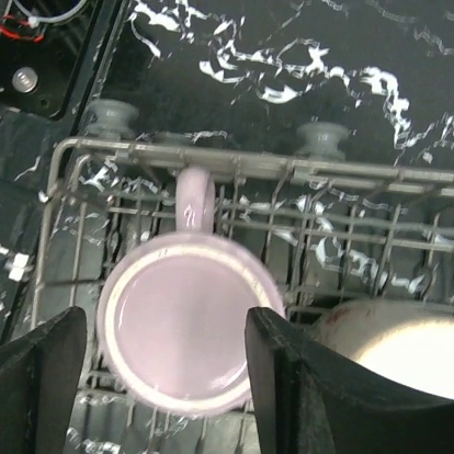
Query: To end up at the cup, should the mauve mug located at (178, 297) be nudged left or right? Format: JSON
Result: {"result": "right"}
Query: Would the fingertips undershoot the level of the mauve mug were the gripper moved 3 centimeters forward along its axis? Format: JSON
Result: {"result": true}
